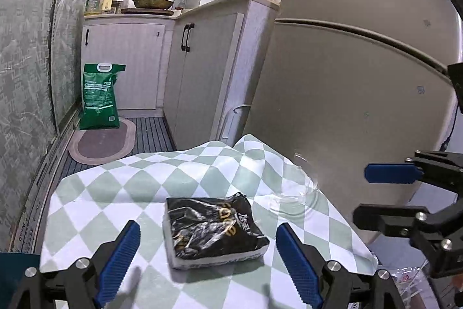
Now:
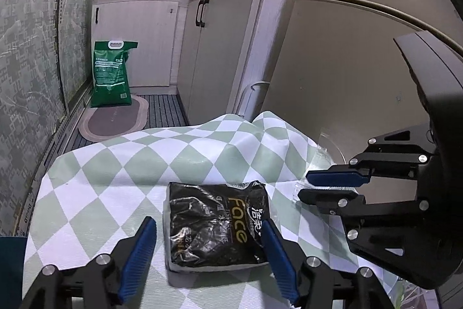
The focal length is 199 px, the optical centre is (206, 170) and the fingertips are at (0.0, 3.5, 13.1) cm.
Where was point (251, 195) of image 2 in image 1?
[235, 203]
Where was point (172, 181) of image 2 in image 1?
[168, 197]
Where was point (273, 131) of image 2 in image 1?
[252, 153]
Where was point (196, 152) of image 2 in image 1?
[184, 174]
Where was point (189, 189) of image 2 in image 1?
[183, 201]
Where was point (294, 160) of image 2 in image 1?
[271, 177]
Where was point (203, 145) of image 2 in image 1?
[190, 168]
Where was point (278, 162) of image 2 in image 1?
[255, 179]
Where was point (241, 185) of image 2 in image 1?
[225, 198]
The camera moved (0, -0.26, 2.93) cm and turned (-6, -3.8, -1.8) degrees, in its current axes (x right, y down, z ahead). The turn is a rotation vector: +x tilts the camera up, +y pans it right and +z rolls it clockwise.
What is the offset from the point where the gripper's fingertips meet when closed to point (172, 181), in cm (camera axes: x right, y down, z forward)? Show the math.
Match in image 1: (168, 197)
Lens distortion: small
With the camera's turn undone = (168, 197) rotated by (6, 3.8, 1.8) degrees = (181, 175)
Parallax in x = 181 - 172 = 9 px, too small to triangulate
Depth by eye: about 15.0 cm
Right of the camera = (x - centre x) * depth / focal length = (172 - 206) * 15.0 / 199 = -2.6 cm
Down from the camera = (y - centre y) * depth / focal length = (181 - 170) * 15.0 / 199 = 0.8 cm
From the fingertips = (right, down, depth) - fingertips = (-2.6, 0.8, 15.0) - (0.0, 3.5, 13.1) = (-2.6, -2.7, 1.9) cm
Would the fingertips close on that exact spot? no
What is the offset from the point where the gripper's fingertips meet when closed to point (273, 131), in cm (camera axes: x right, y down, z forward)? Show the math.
Match in image 1: (252, 153)
Lens distortion: small
With the camera's turn undone = (252, 153) rotated by (6, 3.8, 1.8) degrees = (268, 133)
Parallax in x = 268 - 273 = -5 px, too small to triangulate
Depth by eye: about 21.8 cm
Right of the camera: about 7.8 cm
Down from the camera: about -4.4 cm
From the fingertips = (right, down, depth) - fingertips = (7.8, -4.4, 21.8) - (0.0, 3.5, 13.1) = (7.8, -7.9, 8.7) cm
Would the fingertips close on that exact spot? no
